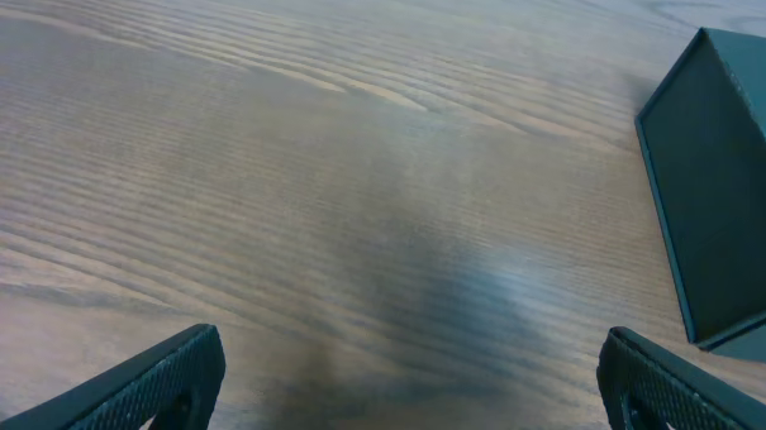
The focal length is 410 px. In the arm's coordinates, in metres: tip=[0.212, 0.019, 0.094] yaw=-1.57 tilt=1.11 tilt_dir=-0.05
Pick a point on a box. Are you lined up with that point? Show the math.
Box: at (724, 118)
Spot straight below the gripper: (377, 425)
Error right in the picture ≈ 0.179 m
Error up in the picture ≈ 0.143 m
Picture right, in the arm's axes = (cos(yaw), sin(yaw)) = (cos(-1.57), sin(-1.57)) = (0.001, -1.000)
Picture up, in the arm's axes = (-sin(yaw), cos(yaw)) = (1.000, 0.001)
Move = error right × picture right + error up × picture up = 0.179 × (0.001, -1.000) + 0.143 × (1.000, 0.001) = (0.143, -0.179) m
Goal = tip + move = (0.212, 0.019) + (0.143, -0.179) = (0.355, -0.160) m
Distance to move = √(0.143² + (-0.179)²) = 0.229 m
Lined up (within 0.02 m)? 0.229 ≥ 0.02, so no
